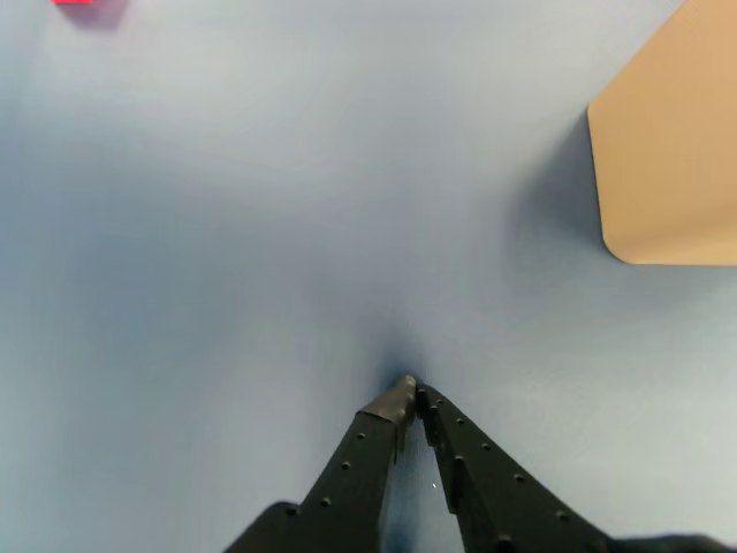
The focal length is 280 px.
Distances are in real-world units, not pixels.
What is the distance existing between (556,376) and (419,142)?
0.377 feet

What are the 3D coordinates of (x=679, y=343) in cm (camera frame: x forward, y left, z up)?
(11.1, -12.8, -2.7)

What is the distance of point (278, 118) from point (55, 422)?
0.579 ft

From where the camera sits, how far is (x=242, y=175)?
5.30 inches

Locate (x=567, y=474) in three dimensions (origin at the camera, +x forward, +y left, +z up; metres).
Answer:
(0.109, -0.080, -0.077)

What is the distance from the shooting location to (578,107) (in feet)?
0.412

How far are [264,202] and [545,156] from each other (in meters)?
0.128

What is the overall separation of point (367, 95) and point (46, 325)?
0.622 feet

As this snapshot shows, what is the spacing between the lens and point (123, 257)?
135 millimetres

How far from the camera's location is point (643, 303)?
11.4 centimetres

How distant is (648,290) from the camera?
0.376 ft

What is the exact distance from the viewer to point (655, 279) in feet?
0.377

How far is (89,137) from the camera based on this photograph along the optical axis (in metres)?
0.144

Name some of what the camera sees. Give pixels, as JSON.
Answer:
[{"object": "tan wall", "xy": [674, 138]}, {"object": "cube", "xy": [71, 0]}]

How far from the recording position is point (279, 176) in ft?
0.437
